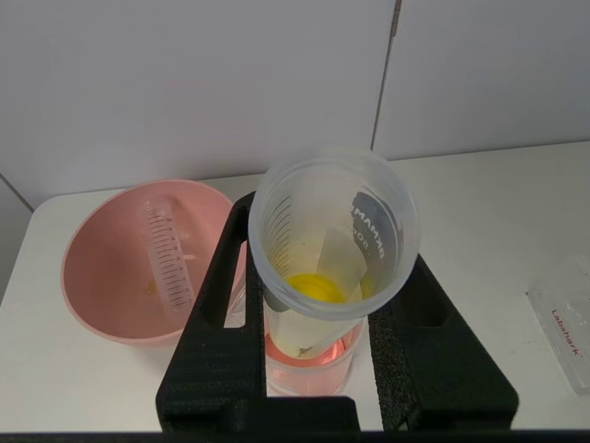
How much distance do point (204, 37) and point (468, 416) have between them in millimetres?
325

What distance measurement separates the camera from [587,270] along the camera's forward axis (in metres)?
0.302

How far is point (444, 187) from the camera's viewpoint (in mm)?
436

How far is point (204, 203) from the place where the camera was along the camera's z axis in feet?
1.190

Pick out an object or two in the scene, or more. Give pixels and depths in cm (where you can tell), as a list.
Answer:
- empty clear graduated tube [170, 258]
- beaker [311, 376]
- pink bowl [102, 307]: 32.7 cm

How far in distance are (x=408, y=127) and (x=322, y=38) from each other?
0.145m

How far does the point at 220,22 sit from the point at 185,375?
305 millimetres

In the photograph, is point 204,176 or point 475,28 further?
point 204,176

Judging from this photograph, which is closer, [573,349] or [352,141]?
[573,349]

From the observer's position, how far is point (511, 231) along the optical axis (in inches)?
15.85

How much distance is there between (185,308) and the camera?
0.330m

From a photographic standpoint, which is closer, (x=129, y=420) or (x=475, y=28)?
(x=129, y=420)

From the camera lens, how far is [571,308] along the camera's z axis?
325mm

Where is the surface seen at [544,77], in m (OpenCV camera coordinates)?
(0.243, -0.140, 0.393)

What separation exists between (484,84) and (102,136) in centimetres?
37.8

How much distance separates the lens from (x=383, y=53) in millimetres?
351

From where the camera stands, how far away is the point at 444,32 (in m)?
0.342

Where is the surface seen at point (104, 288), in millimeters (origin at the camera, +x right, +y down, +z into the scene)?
(-168, 59, 340)
